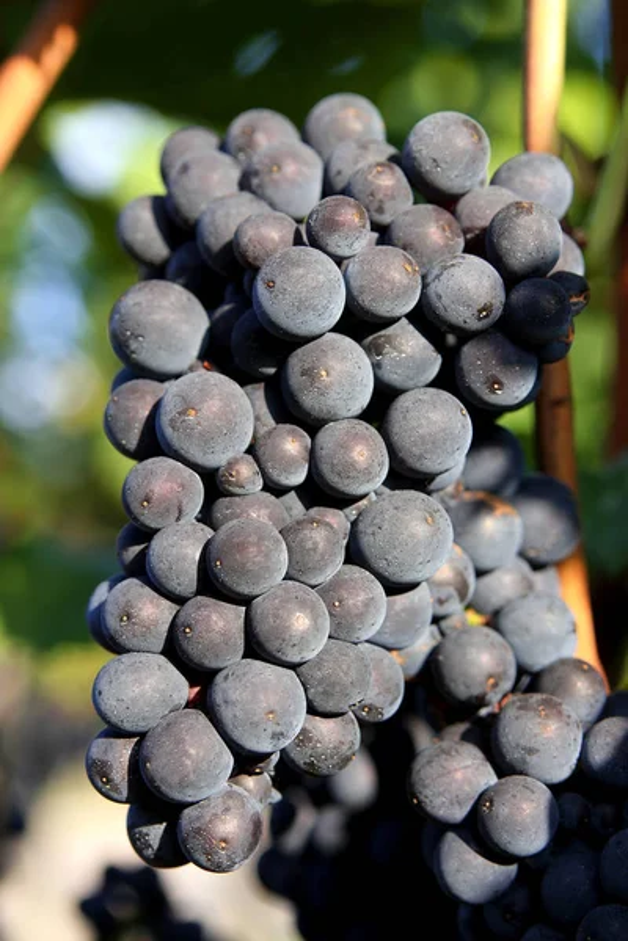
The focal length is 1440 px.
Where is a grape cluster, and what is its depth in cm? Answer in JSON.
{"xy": [325, 458], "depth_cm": 22.3}
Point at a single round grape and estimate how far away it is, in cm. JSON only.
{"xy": [402, 538], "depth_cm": 22.2}
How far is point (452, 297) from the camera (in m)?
0.223
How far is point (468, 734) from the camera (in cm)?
24.1
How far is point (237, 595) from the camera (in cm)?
21.6
